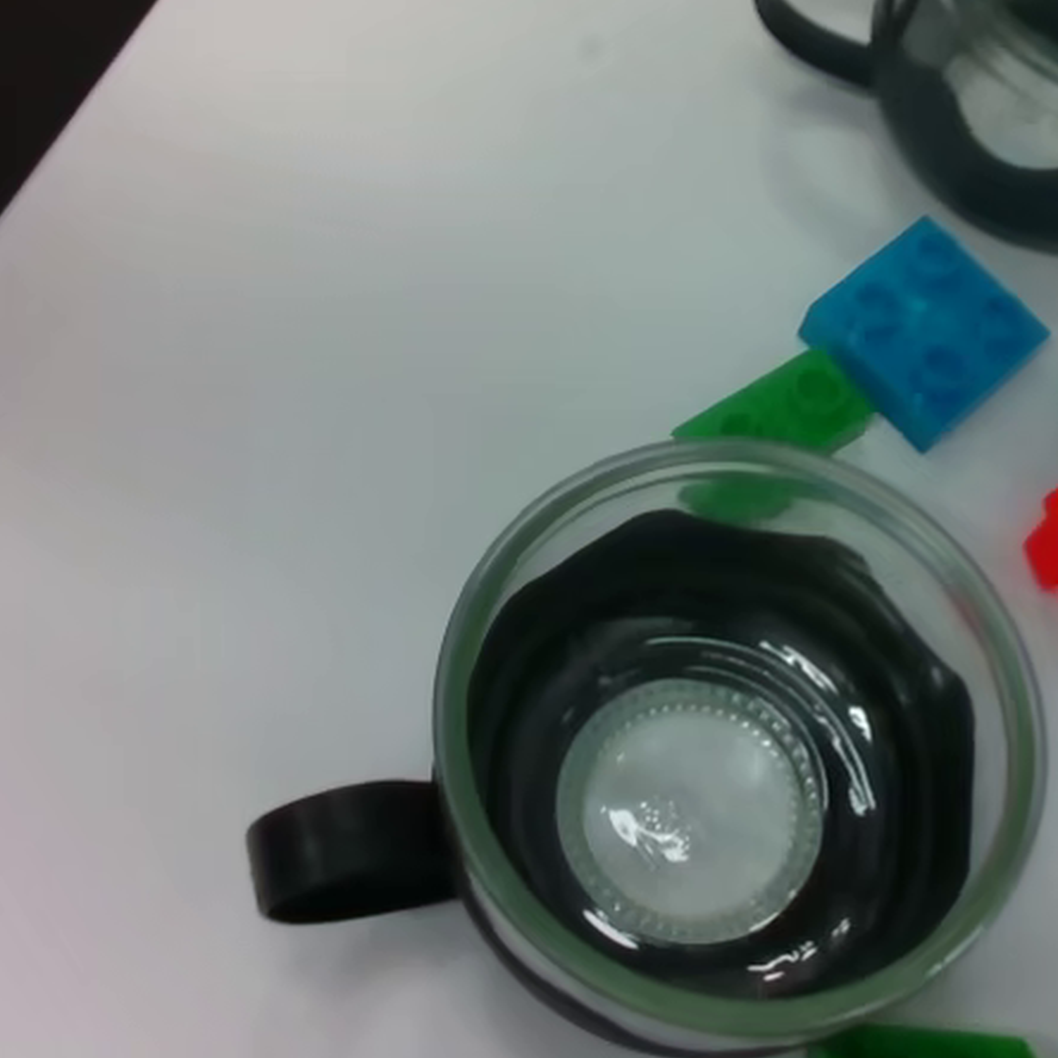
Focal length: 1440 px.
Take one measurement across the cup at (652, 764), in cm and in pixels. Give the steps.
Actual size ≈ 7.3 cm
Endpoints: (460, 600), (915, 989)
Size in pixels = sqrt((915 - 460)^2 + (989 - 600)^2) = 599 px
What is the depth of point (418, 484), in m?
0.232
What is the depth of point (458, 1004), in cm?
20.2
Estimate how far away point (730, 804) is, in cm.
21.9
